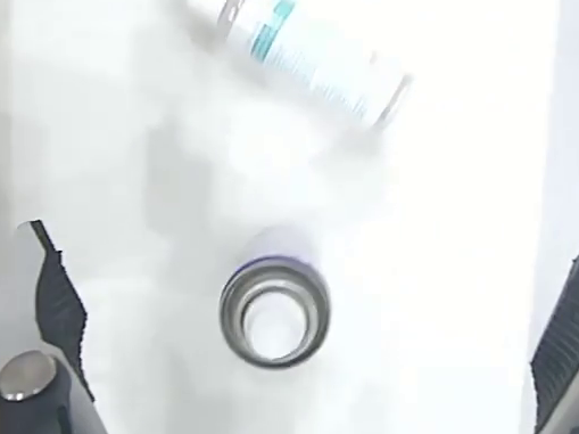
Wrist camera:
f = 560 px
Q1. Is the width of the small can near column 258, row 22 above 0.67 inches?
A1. Yes

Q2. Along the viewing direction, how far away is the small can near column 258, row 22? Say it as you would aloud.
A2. Ten inches

